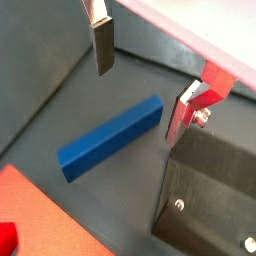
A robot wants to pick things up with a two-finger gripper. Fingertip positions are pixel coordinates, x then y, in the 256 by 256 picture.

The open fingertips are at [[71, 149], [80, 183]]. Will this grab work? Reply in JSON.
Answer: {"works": false, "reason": "off_balance"}

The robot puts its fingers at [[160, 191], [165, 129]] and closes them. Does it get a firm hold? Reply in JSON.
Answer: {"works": false, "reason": "misses"}

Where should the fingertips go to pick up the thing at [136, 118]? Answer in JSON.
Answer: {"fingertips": [[102, 122], [132, 160]]}

